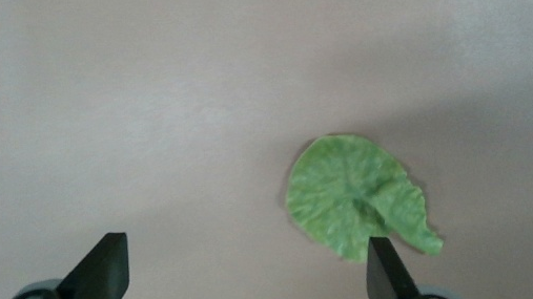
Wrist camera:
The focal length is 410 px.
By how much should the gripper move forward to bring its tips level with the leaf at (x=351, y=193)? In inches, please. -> About 7.8 inches
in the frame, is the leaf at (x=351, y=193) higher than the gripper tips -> Yes
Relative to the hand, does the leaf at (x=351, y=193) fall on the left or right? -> Right
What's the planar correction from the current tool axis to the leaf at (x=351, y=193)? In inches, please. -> Right by 3.1 inches, then down by 1.4 inches
